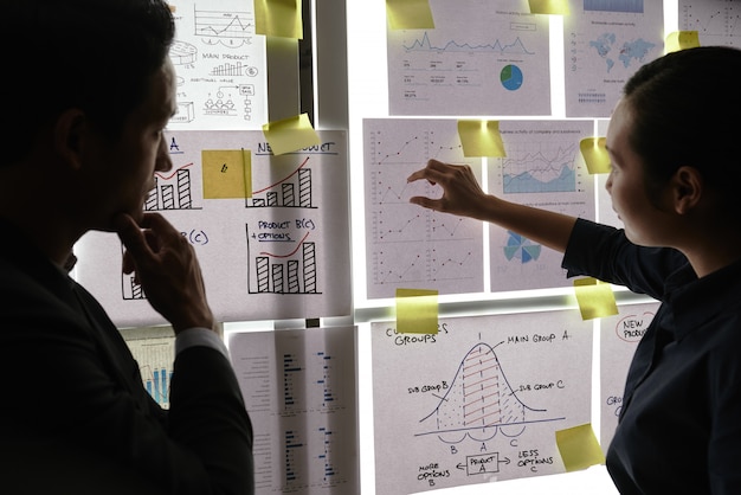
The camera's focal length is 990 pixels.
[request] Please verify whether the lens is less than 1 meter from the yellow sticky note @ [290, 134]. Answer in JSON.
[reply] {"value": false}
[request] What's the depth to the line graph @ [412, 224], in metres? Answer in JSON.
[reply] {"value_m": 1.53}
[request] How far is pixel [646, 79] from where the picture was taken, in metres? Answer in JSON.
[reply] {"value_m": 1.28}
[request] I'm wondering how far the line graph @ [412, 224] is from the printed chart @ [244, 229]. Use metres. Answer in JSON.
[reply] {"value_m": 0.26}
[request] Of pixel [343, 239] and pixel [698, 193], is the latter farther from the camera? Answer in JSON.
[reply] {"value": false}
